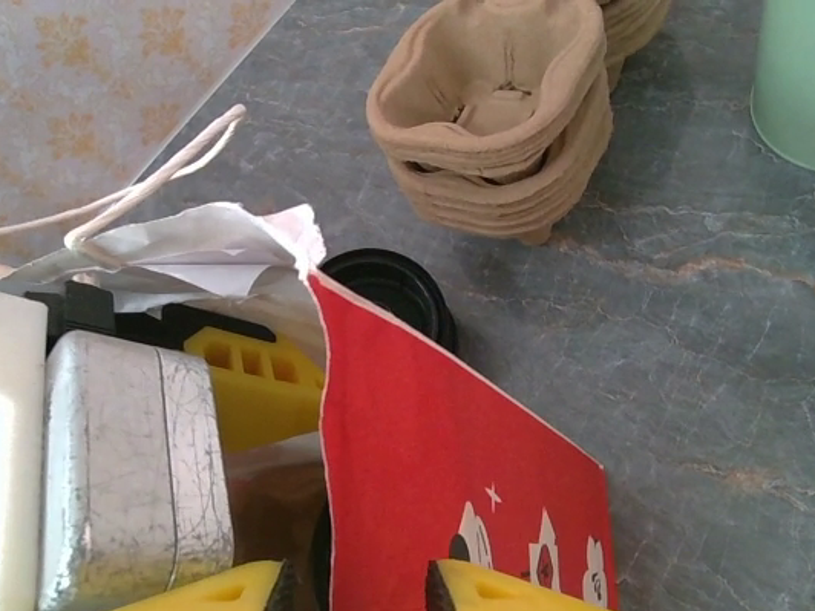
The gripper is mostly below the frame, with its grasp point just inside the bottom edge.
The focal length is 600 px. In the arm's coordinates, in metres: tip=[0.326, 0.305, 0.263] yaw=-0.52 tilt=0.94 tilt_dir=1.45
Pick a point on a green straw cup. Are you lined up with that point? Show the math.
Green straw cup: pixel (798, 65)
Going straight down, the gripper lands at: (594, 599)
Offset right in the picture ~ 0.129 m
Offset up in the picture ~ 0.218 m
Picture right, in the arm's axes = (cos(yaw), sin(yaw)) = (cos(-0.52), sin(-0.52)) = (0.868, -0.497)
Picture up, in the arm's axes = (-sin(yaw), cos(yaw)) = (0.497, 0.868)
Move = offset right * picture right + offset up * picture up = 0.129 * (0.868, -0.497) + 0.218 * (0.497, 0.868) = (0.220, 0.125) m
New position = tip + move = (0.326, 0.305) + (0.220, 0.125) = (0.546, 0.430) m
Distance to move = sqrt(0.220**2 + 0.125**2) = 0.253 m
Lined up (within 0.02 m)? 0.253 >= 0.02, so no
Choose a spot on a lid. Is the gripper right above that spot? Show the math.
Lid: pixel (389, 279)
Going straight down, the gripper lands at: (594, 599)
Offset right in the picture ~ -0.079 m
Offset up in the picture ~ 0.172 m
Picture right, in the arm's axes = (cos(yaw), sin(yaw)) = (cos(-0.52), sin(-0.52)) = (0.868, -0.497)
Picture up, in the arm's axes = (-sin(yaw), cos(yaw)) = (0.497, 0.868)
Move = offset right * picture right + offset up * picture up = -0.079 * (0.868, -0.497) + 0.172 * (0.497, 0.868) = (0.017, 0.189) m
New position = tip + move = (0.326, 0.305) + (0.017, 0.189) = (0.343, 0.494) m
Distance to move = sqrt(0.017**2 + 0.189**2) = 0.190 m
Lined up (within 0.02 m)? 0.190 >= 0.02, so no
